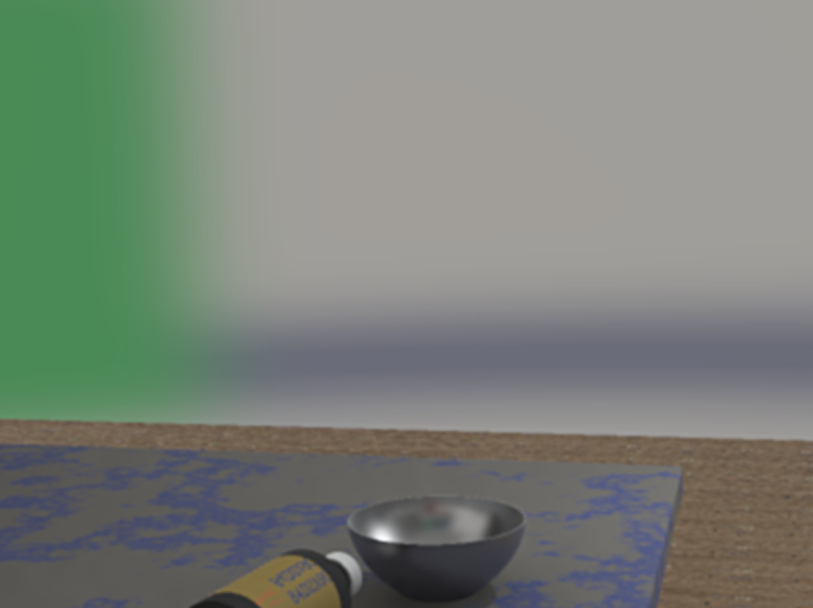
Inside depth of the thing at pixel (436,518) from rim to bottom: 4.3 cm
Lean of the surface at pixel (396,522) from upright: 23 deg
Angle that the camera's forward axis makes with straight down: 84 deg
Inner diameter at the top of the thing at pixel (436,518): 11.8 cm
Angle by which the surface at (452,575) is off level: 57 deg
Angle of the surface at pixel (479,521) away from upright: 23 deg
